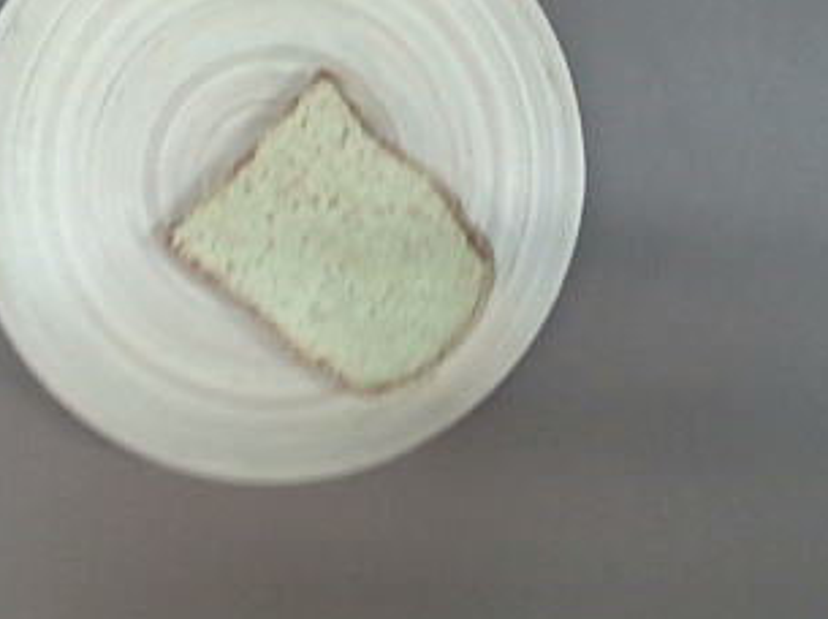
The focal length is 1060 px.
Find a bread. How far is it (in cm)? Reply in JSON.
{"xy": [327, 234], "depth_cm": 52.2}
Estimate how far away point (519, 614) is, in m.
0.605
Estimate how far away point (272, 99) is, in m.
0.528
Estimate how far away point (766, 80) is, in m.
0.562
